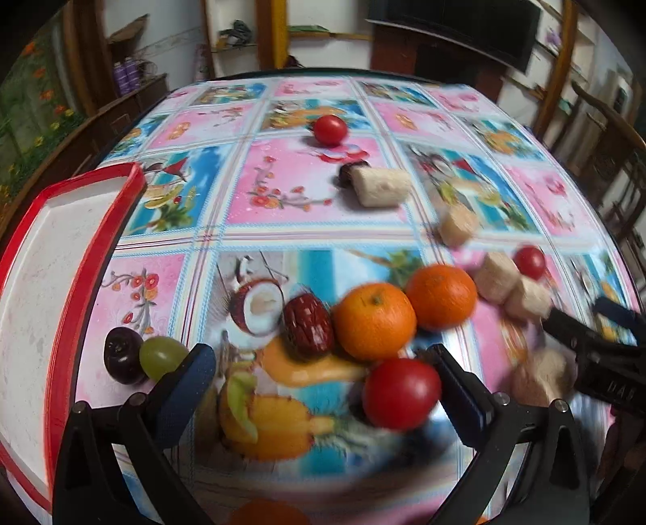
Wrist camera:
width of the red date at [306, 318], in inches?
0.8
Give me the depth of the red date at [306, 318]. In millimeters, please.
105
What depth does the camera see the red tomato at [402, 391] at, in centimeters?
8.1
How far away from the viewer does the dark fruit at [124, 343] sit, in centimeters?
9.1
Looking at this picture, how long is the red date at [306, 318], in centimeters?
2.9
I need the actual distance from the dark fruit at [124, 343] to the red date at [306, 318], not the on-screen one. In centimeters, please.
9.3
